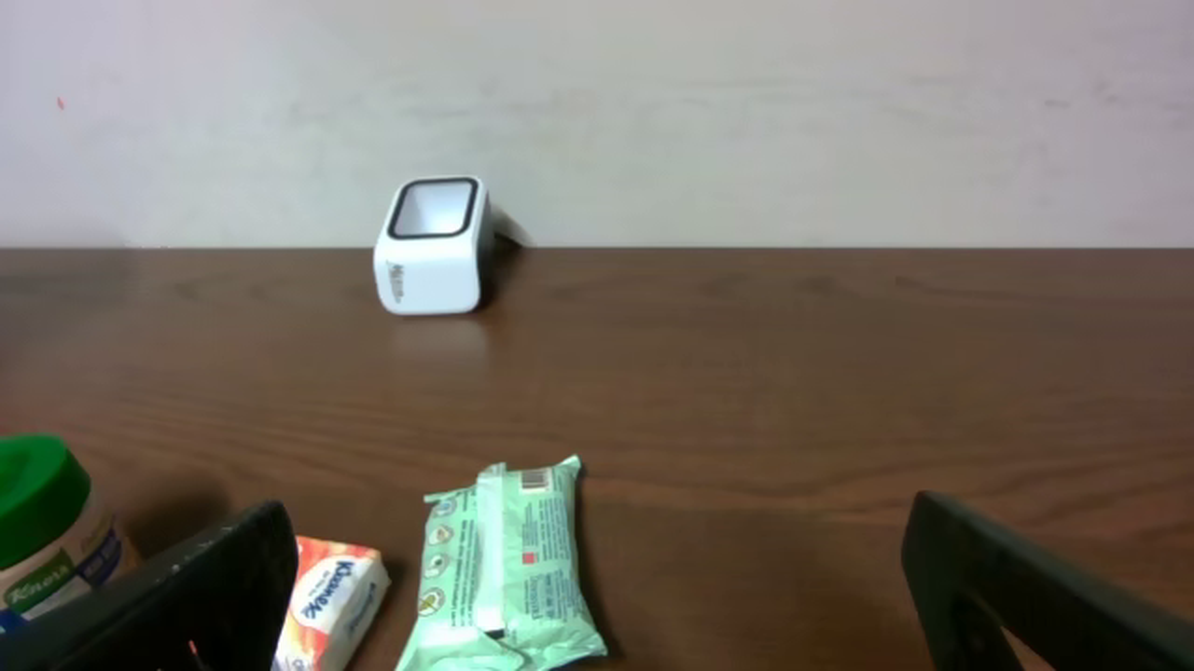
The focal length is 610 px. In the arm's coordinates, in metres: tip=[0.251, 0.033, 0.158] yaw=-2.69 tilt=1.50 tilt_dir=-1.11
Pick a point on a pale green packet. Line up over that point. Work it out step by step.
Pale green packet: pixel (504, 621)
Where the gripper would land: below the image
Offset right in the image ~ -0.047 m
Offset up in the image ~ 0.085 m
Image right, in the arm's axes = (cos(yaw), sin(yaw)) = (cos(-2.69), sin(-2.69)) = (-0.900, -0.436)
Image up, in the arm's axes = (-sin(yaw), cos(yaw)) = (0.436, -0.900)
Move = offset right * image right + offset up * image up = -0.047 * (-0.900, -0.436) + 0.085 * (0.436, -0.900) = (0.079, -0.056) m
Target = tip + move = (0.251, 0.033) + (0.079, -0.056) = (0.330, -0.023) m
Distance to move = sqrt(0.079**2 + (-0.056)**2) = 0.097 m
Lined up already (within 0.02 m)? 0.097 >= 0.02, so no
